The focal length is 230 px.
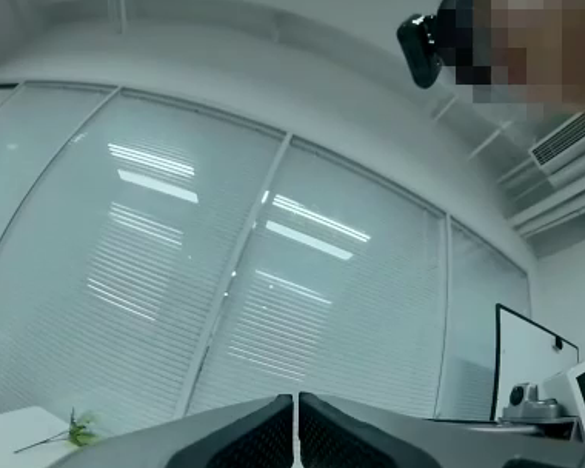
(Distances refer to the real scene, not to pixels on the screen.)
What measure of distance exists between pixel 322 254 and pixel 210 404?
2.427 feet

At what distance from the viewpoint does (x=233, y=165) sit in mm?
1094

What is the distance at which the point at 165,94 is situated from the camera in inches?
45.97

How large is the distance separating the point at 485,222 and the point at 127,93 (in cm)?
254.7

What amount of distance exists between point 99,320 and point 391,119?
2.096m

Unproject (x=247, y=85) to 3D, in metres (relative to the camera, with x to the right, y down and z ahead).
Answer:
(-0.273, -0.945, 1.373)

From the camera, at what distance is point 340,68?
1.800m

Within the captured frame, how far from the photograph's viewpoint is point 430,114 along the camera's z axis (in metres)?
1.928

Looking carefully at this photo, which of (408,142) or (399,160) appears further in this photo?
(408,142)

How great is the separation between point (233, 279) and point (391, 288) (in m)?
0.721

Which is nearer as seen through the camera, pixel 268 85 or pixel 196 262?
pixel 196 262

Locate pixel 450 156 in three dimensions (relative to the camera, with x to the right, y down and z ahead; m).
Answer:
(1.272, -0.673, 1.708)

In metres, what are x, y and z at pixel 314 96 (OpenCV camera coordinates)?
(0.151, -0.928, 1.495)

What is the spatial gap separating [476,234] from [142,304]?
1.955m

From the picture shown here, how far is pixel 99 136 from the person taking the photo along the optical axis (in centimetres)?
96.9

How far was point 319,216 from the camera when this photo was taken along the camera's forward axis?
109.5cm

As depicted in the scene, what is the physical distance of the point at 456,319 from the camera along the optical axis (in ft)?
3.452

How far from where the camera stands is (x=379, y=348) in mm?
874

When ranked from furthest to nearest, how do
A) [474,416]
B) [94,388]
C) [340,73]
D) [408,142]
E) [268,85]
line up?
1. [340,73]
2. [408,142]
3. [268,85]
4. [474,416]
5. [94,388]

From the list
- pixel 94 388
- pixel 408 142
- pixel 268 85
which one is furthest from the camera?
pixel 408 142

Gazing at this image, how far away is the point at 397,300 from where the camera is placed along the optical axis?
1.003 meters

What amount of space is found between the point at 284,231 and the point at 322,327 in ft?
1.419

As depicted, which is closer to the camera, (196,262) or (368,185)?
(196,262)
